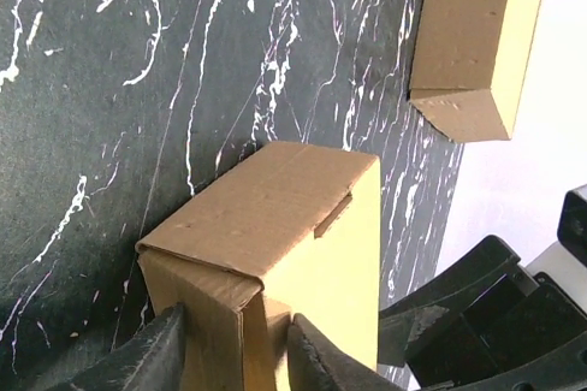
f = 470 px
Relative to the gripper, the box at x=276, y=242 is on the right.
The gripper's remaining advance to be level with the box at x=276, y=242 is thirteen millimetres.
